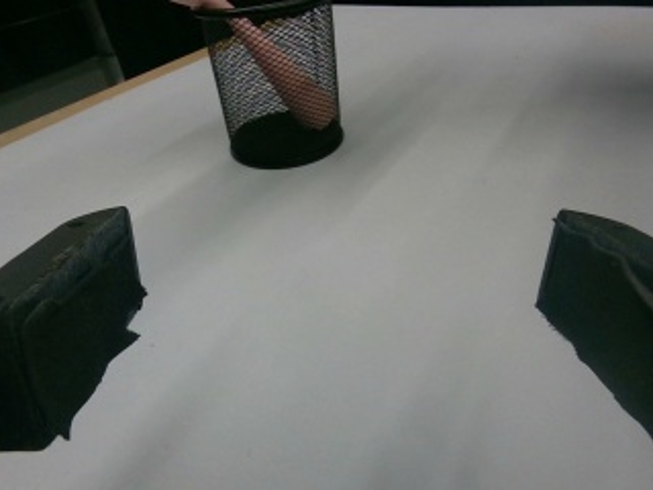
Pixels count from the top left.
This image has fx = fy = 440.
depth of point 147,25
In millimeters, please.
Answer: 1693 mm
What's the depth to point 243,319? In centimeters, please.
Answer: 19.3 cm
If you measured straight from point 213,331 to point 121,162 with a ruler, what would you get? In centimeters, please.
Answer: 20.4 cm
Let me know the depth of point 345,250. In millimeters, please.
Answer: 225 mm
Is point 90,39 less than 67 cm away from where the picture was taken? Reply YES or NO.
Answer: NO
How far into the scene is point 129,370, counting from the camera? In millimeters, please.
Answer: 176 mm
